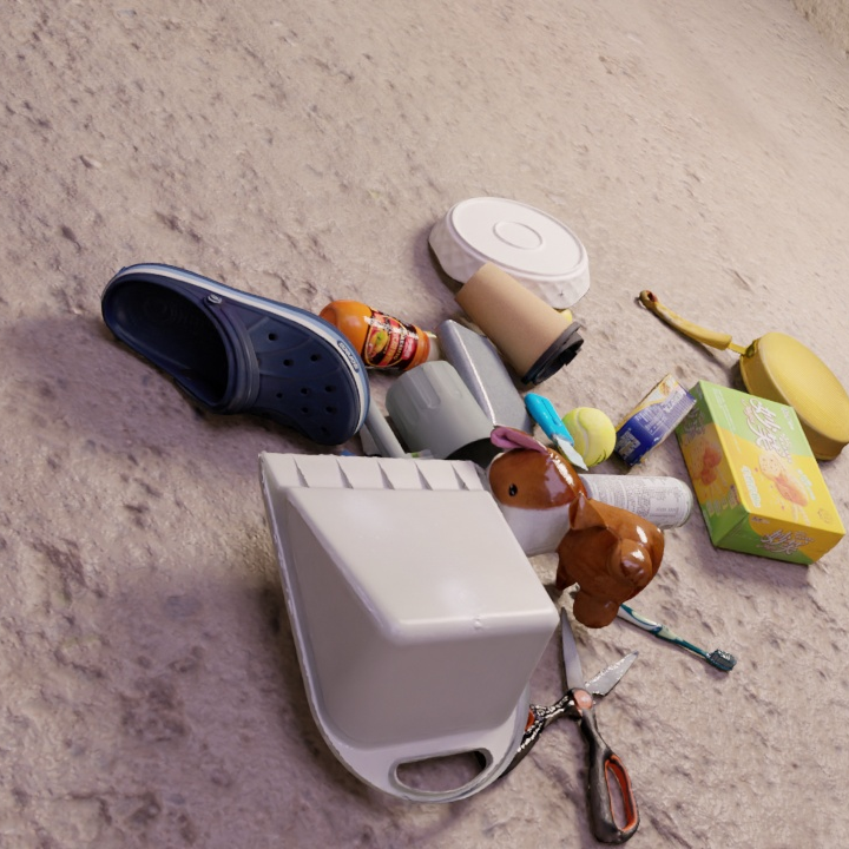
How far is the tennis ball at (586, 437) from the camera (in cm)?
117.9
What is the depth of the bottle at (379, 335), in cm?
111.8
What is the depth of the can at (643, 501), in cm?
115.0
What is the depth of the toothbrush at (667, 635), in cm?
108.4
